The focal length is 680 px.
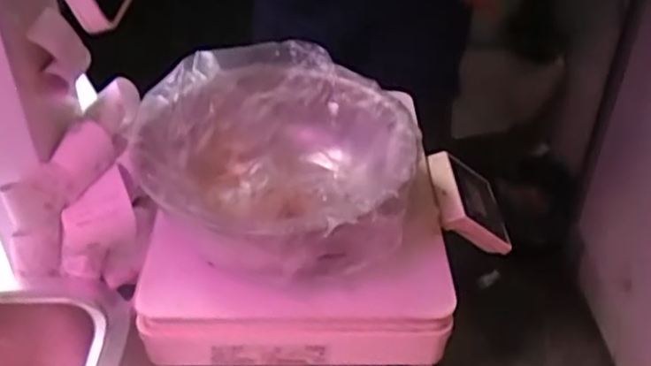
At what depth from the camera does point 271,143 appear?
67.8cm

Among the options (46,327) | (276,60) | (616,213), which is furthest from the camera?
(616,213)

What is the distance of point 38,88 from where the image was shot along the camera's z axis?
0.56 meters

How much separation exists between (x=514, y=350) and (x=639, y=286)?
35.1 cm

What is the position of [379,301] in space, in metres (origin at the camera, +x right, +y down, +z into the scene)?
(0.043, 0.094, 0.536)

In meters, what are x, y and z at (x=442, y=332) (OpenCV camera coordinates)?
(0.097, 0.124, 0.558)

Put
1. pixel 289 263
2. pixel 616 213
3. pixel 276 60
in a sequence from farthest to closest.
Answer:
1. pixel 616 213
2. pixel 276 60
3. pixel 289 263

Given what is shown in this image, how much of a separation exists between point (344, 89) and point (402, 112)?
0.249 ft

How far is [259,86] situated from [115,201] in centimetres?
19.0

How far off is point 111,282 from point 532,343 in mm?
1284

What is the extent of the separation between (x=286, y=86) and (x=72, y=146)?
0.21m

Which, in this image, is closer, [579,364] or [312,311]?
[312,311]

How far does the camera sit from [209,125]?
0.65 meters

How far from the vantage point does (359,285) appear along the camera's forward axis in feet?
1.73

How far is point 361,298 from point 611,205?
1.16 metres

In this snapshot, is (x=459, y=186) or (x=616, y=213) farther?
(x=616, y=213)

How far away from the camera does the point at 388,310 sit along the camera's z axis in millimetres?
540

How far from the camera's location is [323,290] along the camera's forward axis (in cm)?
52.5

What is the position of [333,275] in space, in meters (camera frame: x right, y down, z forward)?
(0.006, 0.071, 0.519)

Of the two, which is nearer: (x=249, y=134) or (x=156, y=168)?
(x=156, y=168)

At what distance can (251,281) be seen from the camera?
20.42 inches

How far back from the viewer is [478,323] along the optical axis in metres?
1.71

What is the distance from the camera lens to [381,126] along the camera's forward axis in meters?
0.63
